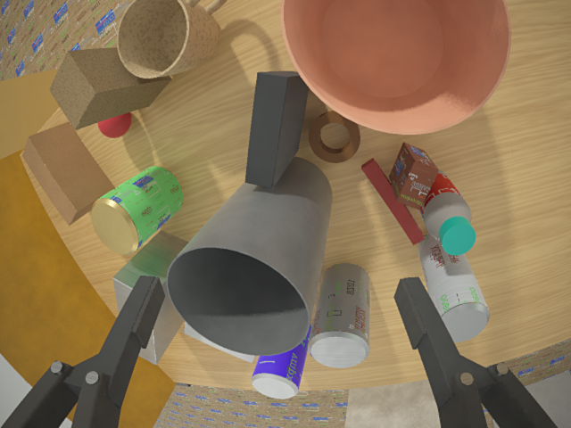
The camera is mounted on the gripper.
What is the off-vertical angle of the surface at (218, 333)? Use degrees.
0°
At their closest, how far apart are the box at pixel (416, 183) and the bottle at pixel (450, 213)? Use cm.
0.4 centimeters
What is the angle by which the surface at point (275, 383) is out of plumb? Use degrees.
89°
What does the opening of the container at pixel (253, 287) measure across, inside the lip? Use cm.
10.1 centimeters
